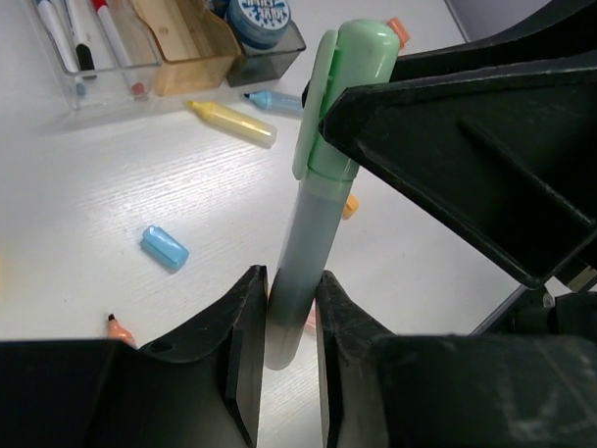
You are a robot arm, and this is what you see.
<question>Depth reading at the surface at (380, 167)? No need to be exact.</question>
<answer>103 millimetres</answer>
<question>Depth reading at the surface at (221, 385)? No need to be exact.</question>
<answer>74 millimetres</answer>
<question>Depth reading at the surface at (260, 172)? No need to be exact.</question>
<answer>438 millimetres</answer>
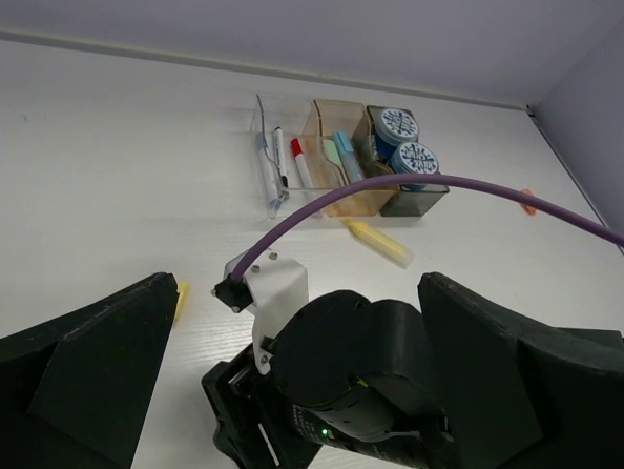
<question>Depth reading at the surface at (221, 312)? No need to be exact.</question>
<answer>422 millimetres</answer>
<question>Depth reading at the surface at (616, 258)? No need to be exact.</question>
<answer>715 millimetres</answer>
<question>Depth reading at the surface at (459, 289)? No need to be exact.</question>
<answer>118 millimetres</answer>
